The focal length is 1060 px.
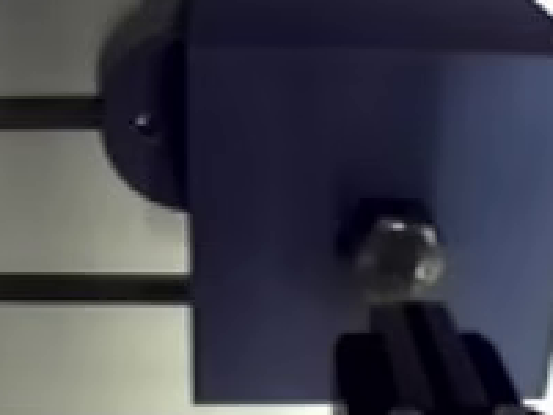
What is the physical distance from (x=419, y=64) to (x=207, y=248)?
51 millimetres

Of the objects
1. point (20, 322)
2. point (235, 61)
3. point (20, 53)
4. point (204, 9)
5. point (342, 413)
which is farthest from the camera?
point (20, 322)

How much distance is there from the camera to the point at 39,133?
0.851ft

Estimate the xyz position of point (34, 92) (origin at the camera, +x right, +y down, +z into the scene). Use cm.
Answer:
(-5.9, -2.9, 25.4)

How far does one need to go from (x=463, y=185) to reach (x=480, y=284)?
2.1 centimetres

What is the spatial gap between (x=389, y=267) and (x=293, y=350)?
1.21 inches

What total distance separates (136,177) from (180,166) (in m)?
0.011

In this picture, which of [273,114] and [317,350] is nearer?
[273,114]

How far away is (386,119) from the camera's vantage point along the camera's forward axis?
0.614 ft

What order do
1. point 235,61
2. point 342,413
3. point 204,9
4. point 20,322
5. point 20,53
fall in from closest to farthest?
point 342,413, point 235,61, point 204,9, point 20,53, point 20,322

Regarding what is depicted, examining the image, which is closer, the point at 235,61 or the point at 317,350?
the point at 235,61

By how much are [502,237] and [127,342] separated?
0.126m

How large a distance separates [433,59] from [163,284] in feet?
0.417

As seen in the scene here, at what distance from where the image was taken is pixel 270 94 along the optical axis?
0.604 feet

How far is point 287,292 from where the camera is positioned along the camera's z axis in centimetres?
20.0

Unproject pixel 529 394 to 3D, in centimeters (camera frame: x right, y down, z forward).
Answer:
(5.3, 3.9, 21.4)

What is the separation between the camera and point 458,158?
191 mm

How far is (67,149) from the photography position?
26.2 cm

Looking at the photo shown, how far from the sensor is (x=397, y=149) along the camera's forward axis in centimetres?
18.9

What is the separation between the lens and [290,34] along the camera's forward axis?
18.9cm

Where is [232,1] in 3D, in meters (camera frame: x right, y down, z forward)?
(-0.009, -0.042, 0.212)

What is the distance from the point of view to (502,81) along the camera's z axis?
0.185 metres
